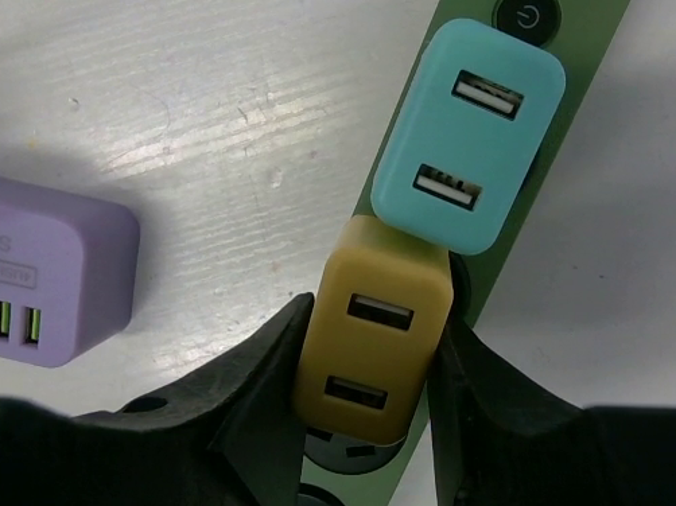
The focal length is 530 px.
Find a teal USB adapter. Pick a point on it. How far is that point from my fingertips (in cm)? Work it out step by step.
Where the fingertips would meet: pixel (369, 310), depth ≈ 14.9 cm
Teal USB adapter: pixel (478, 109), depth ≈ 10.1 cm
Forward = object depth − fingertip depth = 10.1 − 14.9 = -4.8 cm
Right of the fingertips ≈ 2.2 cm
Down from the fingertips ≈ -4.4 cm
Straight-line distance = √(forward² + right² + down²) = √((-4.8)² + 2.2² + (-4.4)²) = 6.9 cm
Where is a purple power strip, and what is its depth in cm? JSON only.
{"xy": [42, 260], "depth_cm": 14.3}
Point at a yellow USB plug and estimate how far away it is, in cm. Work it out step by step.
Location: (385, 291)
Opposite edges: (312, 311), (433, 353)
Span in pixels = √((433 − 312)² + (353 − 311)²) = 128 px
Physical span ≈ 2.6 cm
Depth = focal length × physical span / span in pixels = 530 × 2.6 / 128 = 10.8 cm
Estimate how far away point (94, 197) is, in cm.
16.7
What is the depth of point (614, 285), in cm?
16.9
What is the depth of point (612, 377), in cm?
17.6
